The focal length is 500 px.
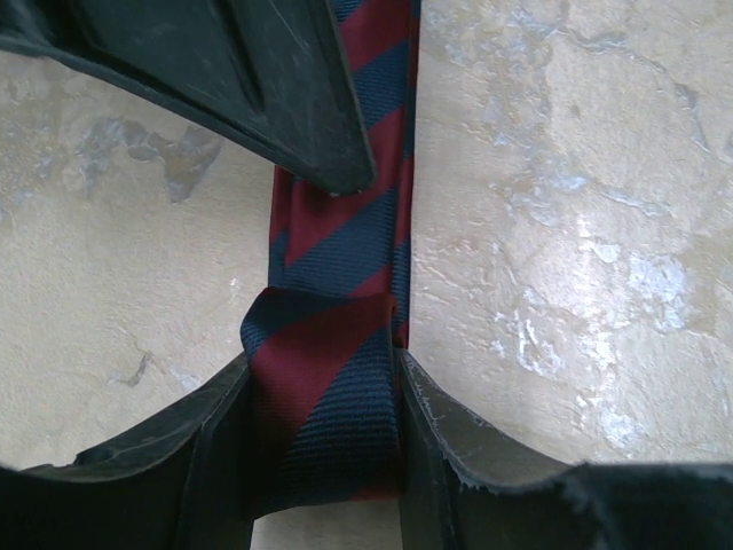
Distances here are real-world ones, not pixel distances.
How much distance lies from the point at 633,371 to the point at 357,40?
136 millimetres

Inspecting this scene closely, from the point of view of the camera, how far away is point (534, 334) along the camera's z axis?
153mm

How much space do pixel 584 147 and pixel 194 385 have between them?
0.499ft

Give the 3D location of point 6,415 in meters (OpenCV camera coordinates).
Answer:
(-0.123, 0.048, 0.164)

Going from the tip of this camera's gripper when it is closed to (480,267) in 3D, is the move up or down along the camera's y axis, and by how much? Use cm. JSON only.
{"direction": "up", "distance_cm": 2.7}

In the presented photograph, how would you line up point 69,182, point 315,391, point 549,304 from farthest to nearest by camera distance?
point 69,182, point 549,304, point 315,391

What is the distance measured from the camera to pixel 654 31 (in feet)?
0.577

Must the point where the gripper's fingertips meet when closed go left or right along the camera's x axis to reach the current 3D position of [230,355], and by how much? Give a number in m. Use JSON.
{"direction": "left", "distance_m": 0.034}

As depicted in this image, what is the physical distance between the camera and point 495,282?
15.9 cm

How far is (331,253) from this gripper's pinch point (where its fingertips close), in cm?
3.2

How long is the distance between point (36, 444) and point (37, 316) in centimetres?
4.4

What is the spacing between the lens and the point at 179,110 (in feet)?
0.388

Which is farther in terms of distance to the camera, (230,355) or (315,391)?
(230,355)

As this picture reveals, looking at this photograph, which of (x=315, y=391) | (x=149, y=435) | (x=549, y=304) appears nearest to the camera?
(x=149, y=435)

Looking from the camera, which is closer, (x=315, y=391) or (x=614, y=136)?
(x=315, y=391)

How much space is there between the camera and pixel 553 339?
15.2 centimetres

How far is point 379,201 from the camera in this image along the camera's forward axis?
0.513 ft

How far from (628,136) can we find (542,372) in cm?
8.5

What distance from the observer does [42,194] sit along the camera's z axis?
18.5 centimetres

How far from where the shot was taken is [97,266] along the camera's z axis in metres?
0.175

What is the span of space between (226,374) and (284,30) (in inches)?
3.18

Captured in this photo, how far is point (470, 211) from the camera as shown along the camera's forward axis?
0.544ft

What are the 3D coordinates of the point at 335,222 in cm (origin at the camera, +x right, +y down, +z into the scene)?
(-1.0, -1.6, 15.5)

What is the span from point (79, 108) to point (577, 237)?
193 mm

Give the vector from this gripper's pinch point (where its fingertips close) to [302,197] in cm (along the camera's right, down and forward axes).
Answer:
(-0.9, -4.9, 0.8)

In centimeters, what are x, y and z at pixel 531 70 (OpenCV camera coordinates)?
(5.9, -7.3, 17.7)

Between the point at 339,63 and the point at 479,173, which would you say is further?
the point at 479,173
